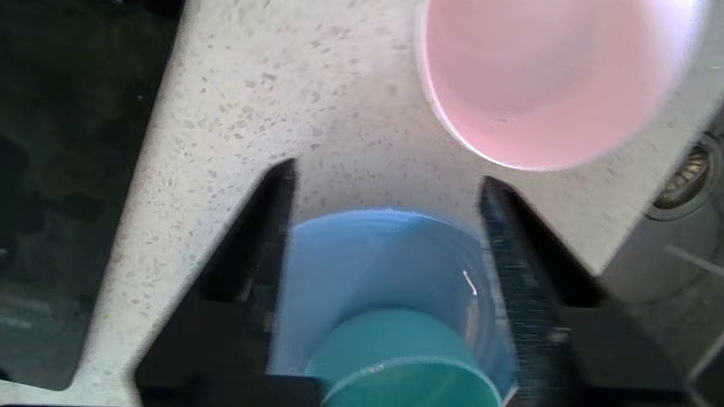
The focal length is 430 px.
[request] Find a pink bowl and give the pixel.
[reply] <551, 59>
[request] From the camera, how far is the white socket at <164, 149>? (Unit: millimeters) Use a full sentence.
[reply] This image doesn't seem to have a white socket in it.
